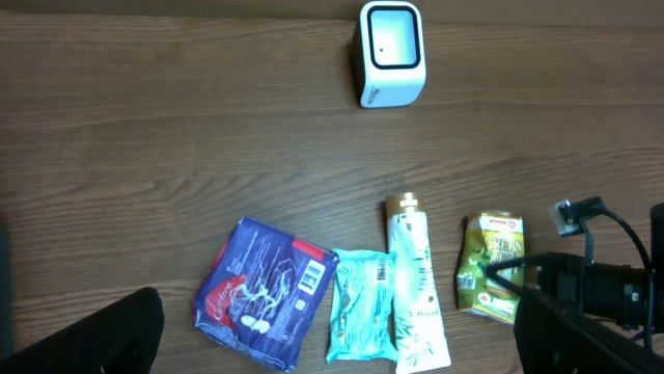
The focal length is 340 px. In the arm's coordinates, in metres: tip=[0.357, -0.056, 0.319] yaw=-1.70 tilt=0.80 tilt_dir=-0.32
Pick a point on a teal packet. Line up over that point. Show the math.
Teal packet: at (360, 342)
Where the gripper would land: (281, 303)
Offset right in the image ≈ 0.091 m
Offset up in the image ≈ -0.041 m
Image right, in the arm's axes = (cos(yaw), sin(yaw)) = (cos(-1.70), sin(-1.70)) = (-0.129, -0.992)
Image up, in the arm's axes = (-sin(yaw), cos(yaw)) = (0.992, -0.129)
Move = offset right × image right + offset up × image up = 0.091 × (-0.129, -0.992) + (-0.041) × (0.992, -0.129) = (-0.052, -0.085) m
Goal = tip + move = (0.357, -0.056) + (-0.052, -0.085) = (0.305, -0.141) m
Distance to move = √((-0.052)² + (-0.085)²) = 0.100 m
Lined up before moving (within 0.02 m)? 0.100 ≥ 0.02, so no
